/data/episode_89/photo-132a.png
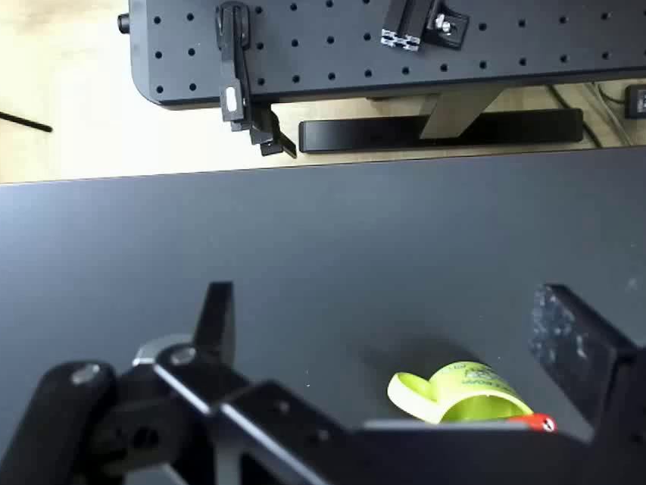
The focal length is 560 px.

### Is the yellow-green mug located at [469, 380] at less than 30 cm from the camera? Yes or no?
No

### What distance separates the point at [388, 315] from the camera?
About 54 cm

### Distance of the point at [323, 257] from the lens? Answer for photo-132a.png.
About 54 cm

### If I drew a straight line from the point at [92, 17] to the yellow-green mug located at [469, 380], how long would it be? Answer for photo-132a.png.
About 135 cm

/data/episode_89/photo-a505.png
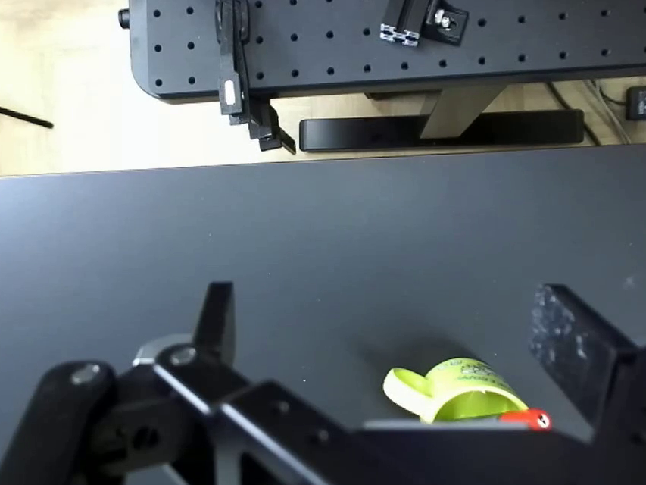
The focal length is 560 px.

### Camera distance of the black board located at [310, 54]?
About 47 cm

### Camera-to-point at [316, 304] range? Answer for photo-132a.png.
About 54 cm

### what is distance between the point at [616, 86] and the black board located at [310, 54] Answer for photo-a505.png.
About 101 cm

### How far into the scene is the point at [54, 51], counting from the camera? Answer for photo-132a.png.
About 140 cm

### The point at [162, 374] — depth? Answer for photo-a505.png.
About 11 cm

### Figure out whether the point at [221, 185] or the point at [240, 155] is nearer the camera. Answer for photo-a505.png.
The point at [221, 185]

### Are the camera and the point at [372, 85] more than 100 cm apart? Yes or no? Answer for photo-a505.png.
No

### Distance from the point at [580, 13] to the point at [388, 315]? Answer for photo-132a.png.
About 30 cm

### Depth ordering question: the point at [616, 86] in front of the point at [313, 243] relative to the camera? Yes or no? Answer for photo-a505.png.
No

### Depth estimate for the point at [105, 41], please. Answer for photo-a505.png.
About 139 cm

